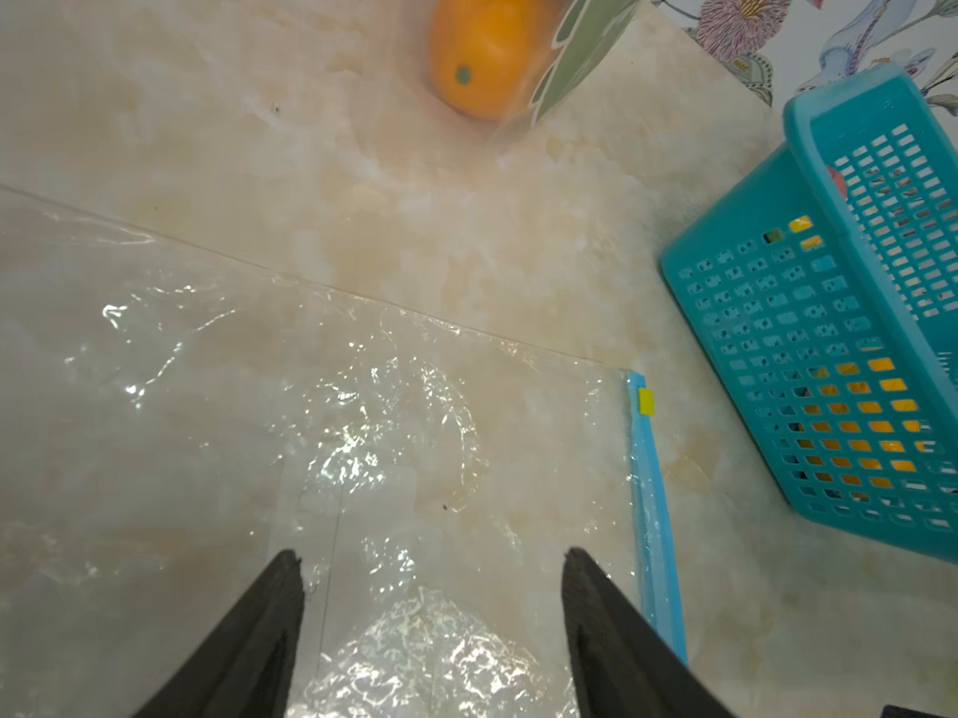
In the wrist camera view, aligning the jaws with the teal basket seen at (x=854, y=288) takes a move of 20 cm to the right and 2 cm up.
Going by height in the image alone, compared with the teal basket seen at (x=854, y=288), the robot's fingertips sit lower.
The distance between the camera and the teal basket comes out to 20 cm.
